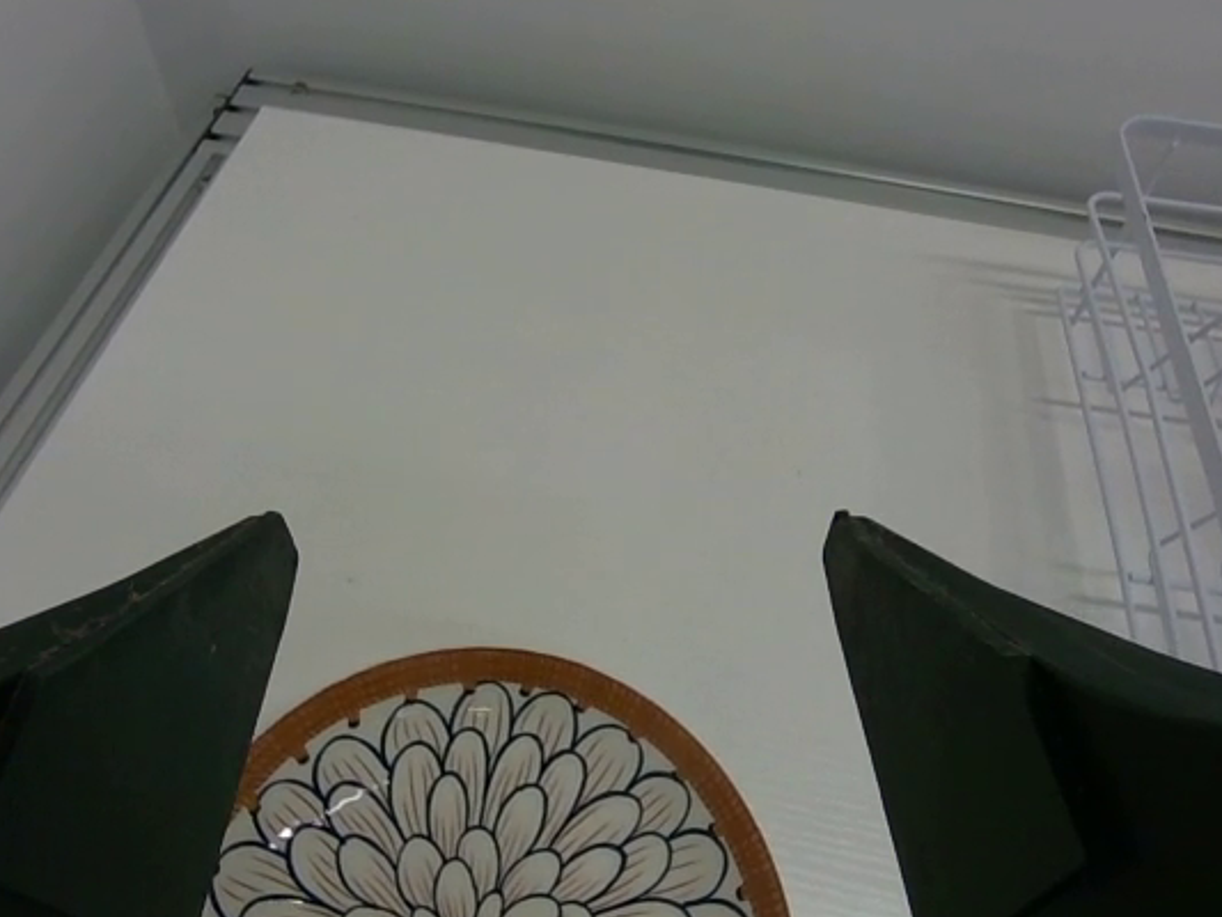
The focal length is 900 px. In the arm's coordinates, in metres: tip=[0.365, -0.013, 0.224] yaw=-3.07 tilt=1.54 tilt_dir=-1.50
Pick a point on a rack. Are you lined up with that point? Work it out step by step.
Rack: pixel (1195, 388)
Where the gripper would land if lowered straight down: (533, 846)
Gap right in the picture ≈ 0.240 m
Gap up in the picture ≈ 0.137 m
Picture right, in the arm's axes = (cos(yaw), sin(yaw)) = (cos(-3.07), sin(-3.07)) = (-0.997, -0.072)
Picture up, in the arm's axes = (-sin(yaw), cos(yaw)) = (0.072, -0.997)
Move = gap right * picture right + gap up * picture up = 0.240 * (-0.997, -0.072) + 0.137 * (0.072, -0.997) = (-0.229, -0.154) m
Goal = tip + move = (0.365, -0.013) + (-0.229, -0.154) = (0.136, -0.167) m
Length of the move = sqrt((-0.229)^2 + (-0.154)^2) = 0.276 m
Lined up (within 0.02 m)? 0.276 >= 0.02, so no
